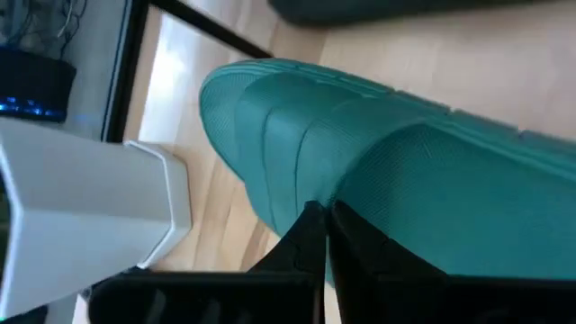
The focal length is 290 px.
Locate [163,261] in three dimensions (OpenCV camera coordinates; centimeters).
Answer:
(-12.8, 9.7, 29.1)

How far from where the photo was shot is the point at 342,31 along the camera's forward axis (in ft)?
0.680

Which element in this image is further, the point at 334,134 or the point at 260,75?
the point at 260,75

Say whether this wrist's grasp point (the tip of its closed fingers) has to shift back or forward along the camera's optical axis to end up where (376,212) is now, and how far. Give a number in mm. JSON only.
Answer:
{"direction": "forward", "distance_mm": 23}

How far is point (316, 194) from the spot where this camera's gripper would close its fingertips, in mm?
9

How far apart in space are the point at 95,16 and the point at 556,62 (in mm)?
2750

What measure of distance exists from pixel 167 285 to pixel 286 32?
0.755 feet

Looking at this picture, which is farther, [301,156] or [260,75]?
[260,75]

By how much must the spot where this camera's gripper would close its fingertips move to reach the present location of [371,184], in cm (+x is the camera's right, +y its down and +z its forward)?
(2.6, -1.0, 2.2)

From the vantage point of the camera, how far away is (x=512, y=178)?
0.407 feet

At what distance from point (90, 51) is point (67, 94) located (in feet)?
1.611

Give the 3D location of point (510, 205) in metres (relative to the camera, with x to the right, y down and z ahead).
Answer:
(0.095, 0.017, 0.124)

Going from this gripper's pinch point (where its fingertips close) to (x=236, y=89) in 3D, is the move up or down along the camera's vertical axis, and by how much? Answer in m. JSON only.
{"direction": "up", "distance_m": 0.064}

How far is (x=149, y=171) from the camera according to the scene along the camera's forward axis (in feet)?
0.875

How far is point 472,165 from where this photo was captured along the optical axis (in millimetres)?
129

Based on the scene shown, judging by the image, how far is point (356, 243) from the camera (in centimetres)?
7.1

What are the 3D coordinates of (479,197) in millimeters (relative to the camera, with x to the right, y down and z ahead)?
(84, 14, 128)

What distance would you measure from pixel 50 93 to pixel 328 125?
9.745 ft

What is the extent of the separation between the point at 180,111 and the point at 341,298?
259 mm

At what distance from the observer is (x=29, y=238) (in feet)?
0.600

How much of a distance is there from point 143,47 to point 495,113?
336 mm

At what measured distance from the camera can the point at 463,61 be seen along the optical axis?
16.9 centimetres

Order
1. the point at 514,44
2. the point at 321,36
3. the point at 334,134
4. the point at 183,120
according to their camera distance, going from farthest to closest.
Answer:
the point at 183,120 > the point at 321,36 > the point at 514,44 > the point at 334,134

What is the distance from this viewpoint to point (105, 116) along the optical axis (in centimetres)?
34.2

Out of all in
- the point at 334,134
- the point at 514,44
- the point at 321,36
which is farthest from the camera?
the point at 321,36

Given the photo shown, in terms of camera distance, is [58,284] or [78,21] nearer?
[58,284]

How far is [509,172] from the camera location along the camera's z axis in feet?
0.408
